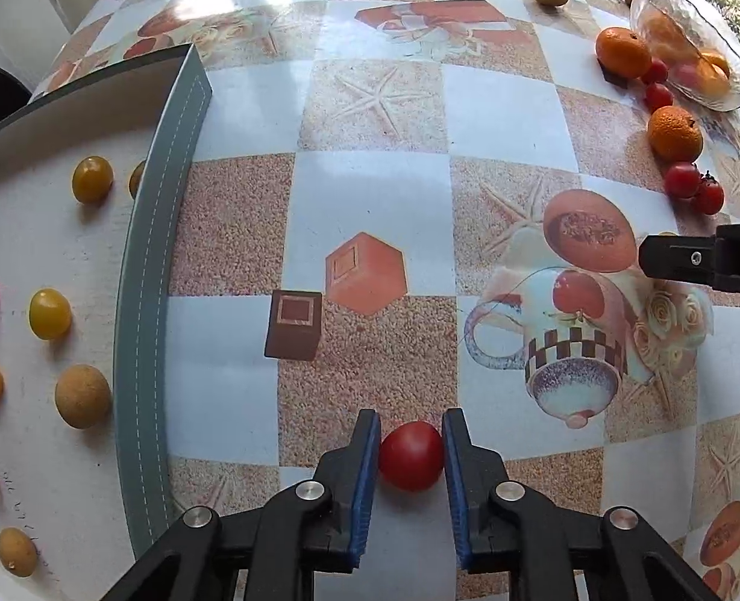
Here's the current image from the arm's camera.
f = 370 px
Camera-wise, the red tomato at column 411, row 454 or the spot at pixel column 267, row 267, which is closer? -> the red tomato at column 411, row 454
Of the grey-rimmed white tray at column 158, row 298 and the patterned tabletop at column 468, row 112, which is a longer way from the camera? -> the patterned tabletop
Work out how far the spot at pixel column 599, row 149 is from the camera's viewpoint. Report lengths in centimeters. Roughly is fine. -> 16 centimeters
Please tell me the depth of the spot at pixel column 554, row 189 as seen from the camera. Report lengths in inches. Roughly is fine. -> 6 inches
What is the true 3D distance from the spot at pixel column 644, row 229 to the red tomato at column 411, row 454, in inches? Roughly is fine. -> 6 inches
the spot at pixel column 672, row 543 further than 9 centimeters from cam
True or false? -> true
